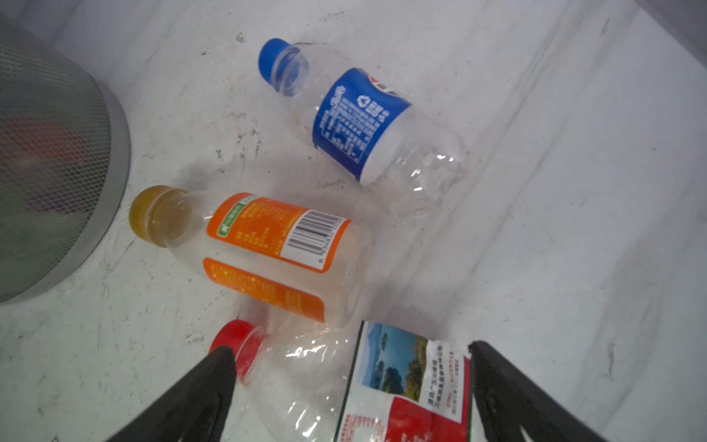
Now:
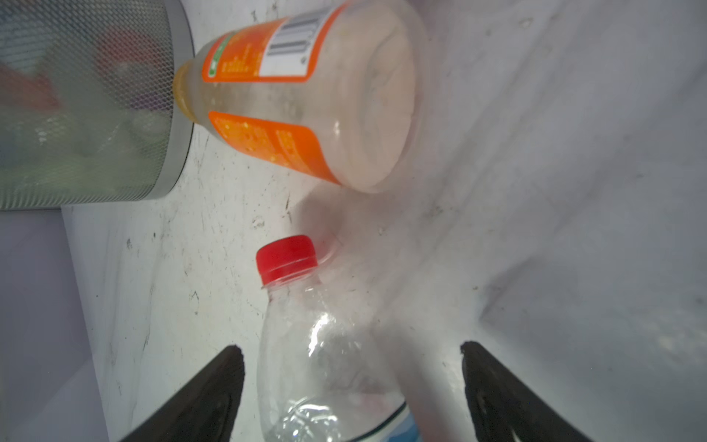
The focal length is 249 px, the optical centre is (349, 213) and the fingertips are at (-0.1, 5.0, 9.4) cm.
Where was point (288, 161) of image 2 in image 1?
[283, 305]
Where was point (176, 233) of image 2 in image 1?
[37, 352]
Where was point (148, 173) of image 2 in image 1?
[22, 278]
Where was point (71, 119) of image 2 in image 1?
out of view
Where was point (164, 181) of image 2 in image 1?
[40, 286]
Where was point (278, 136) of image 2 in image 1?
[287, 294]
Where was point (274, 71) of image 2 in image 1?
[295, 258]
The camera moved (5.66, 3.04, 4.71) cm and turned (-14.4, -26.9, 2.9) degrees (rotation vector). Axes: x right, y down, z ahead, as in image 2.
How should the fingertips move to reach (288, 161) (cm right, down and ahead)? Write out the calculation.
Same point in image 1: (283, 305)
Lens distortion: small
Corrected for the turn = (283, 305) rotated by (14.4, 26.9, -2.9) degrees = (406, 237)
Shift in x = 406 - 288 = 118 px
Pixels from centre = 406 - 349 = 57 px
Depth = (focal length * move right - pixels from centre * move ahead) / shift = (249 * 5.66 - 57 * 4.71) / 118 = (1409.34 - 268.47) / 118 = 1140.87 / 118 = 9.7 cm
Right of the camera = (x - centre x) * depth / focal length = (288 - 349) * 9.7 / 249 = -2.4 cm
Down from the camera = (y - centre y) * depth / focal length = (161 - 213) * 9.7 / 249 = -2.0 cm
Offset = (right, down, depth) - fingertips = (-2.4, -2.0, 9.7) - (-0.1, 5.0, 9.4) = (-2.3, -7.0, 0.3) cm
Between the fingers? no
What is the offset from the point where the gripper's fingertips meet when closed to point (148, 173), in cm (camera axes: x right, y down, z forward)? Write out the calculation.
Same point in image 1: (22, 278)
Lens distortion: small
Corrected for the turn = (22, 278) rotated by (14.4, 26.9, -2.9) degrees = (234, 211)
Shift in x = 234 - 148 = 86 px
Pixels from centre = 234 - 349 = -115 px
Depth = (focal length * move right - pixels from centre * move ahead) / shift = (249 * 5.66 - (-115) * 4.71) / 86 = (1409.34 - (-541.65)) / 86 = 1950.99 / 86 = 22.7 cm
Right of the camera ~ -18.4 cm
Down from the camera ~ -3.4 cm
Offset = (right, down, depth) - fingertips = (-18.4, -3.4, 22.7) - (-0.1, 5.0, 9.4) = (-18.3, -8.4, 13.3) cm
Between the fingers? no
